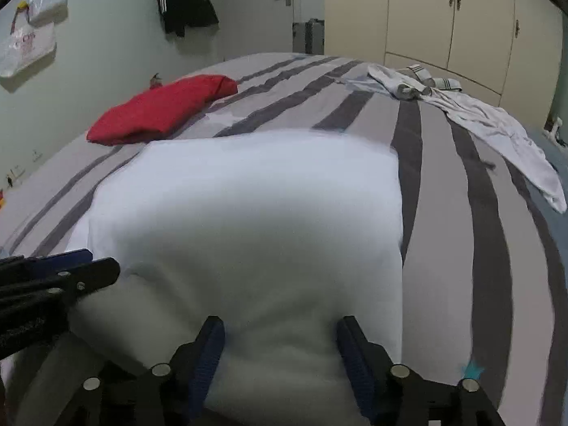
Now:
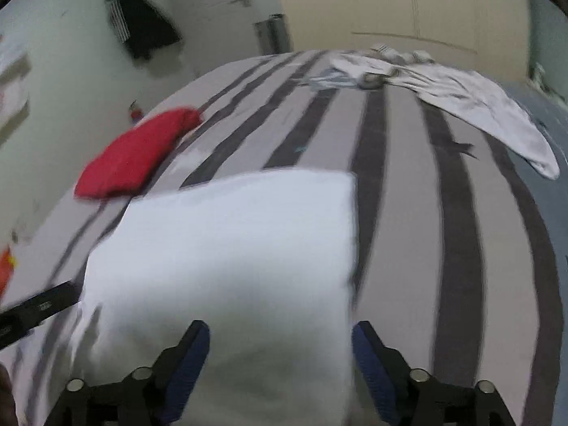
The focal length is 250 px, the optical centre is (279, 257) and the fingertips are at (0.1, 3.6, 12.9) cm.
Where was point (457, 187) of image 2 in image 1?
[485, 196]
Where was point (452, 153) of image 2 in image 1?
[479, 166]
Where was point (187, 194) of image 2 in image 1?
[224, 141]
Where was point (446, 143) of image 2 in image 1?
[472, 158]
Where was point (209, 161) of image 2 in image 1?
[243, 123]
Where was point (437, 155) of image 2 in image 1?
[465, 165]
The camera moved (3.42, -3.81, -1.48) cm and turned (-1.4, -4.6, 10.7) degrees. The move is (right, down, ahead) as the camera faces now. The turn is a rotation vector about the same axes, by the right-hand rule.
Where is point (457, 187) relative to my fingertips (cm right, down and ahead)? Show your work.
Match in image 1: (485, 196)
Lens distortion: too large to triangulate
Depth by eye ≈ 16.4 cm
Right of the camera ≈ 15.0 cm
Down from the camera ≈ -5.9 cm
Offset = (right, down, depth) − fingertips = (15.0, -5.9, 16.4) − (0.1, 3.6, 12.9) = (14.9, -9.5, 3.5) cm
If I closed now, would that point be between the fingertips? no
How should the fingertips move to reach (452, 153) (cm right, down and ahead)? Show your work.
Match in image 1: (479, 166)
Lens distortion: too large to triangulate
Depth by eye ≈ 18.7 cm
Right of the camera ≈ 17.1 cm
Down from the camera ≈ -10.3 cm
Offset = (right, down, depth) − fingertips = (17.1, -10.3, 18.7) − (0.1, 3.6, 12.9) = (17.0, -13.9, 5.8) cm
If I closed now, would that point be between the fingertips? no
